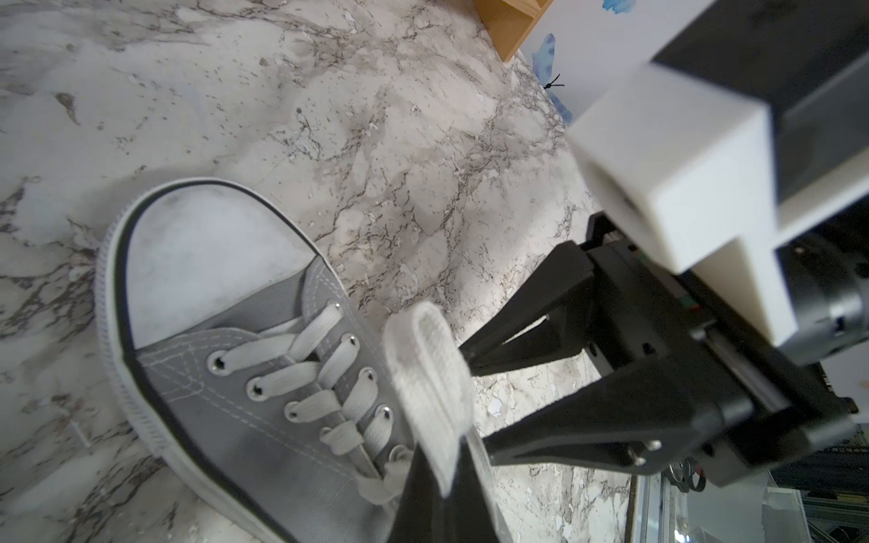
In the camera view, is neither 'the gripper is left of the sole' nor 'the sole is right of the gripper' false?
no
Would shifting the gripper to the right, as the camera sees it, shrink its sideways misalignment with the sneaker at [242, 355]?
no
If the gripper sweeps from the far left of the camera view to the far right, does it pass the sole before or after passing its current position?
before
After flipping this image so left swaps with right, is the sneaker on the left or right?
right
